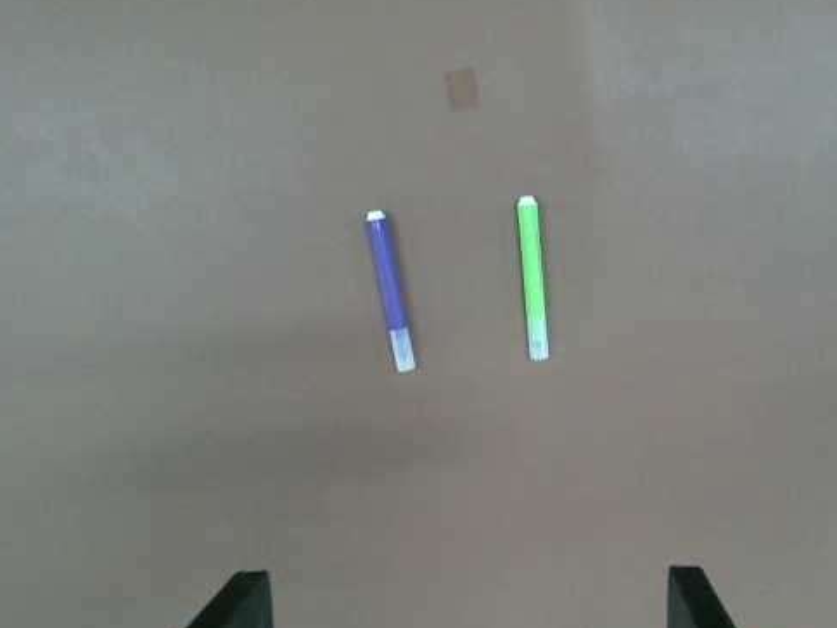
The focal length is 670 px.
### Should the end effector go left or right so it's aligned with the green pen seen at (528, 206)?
right

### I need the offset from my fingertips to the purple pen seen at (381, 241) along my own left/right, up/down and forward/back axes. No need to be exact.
left: 4 inches, up: 4 inches and forward: 15 inches

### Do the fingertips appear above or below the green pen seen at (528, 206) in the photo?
below

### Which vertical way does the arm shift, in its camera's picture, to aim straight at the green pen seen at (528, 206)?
up

